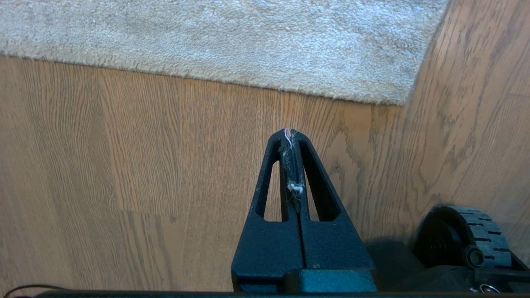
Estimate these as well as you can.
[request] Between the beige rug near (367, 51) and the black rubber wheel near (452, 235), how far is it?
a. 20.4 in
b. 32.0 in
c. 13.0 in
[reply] c.
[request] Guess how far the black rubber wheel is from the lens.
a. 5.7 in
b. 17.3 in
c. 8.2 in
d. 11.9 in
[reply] b.
